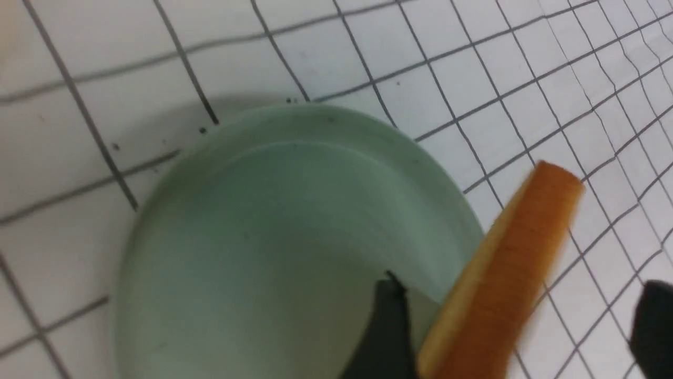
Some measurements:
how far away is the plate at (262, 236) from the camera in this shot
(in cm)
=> 21.7 cm.
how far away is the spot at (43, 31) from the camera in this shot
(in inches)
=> 7.7 in.
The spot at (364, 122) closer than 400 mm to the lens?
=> Yep.
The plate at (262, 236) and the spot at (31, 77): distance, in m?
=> 0.112 m.
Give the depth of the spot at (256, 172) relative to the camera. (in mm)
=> 223 mm.
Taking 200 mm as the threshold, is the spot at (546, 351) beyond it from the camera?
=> Yep.
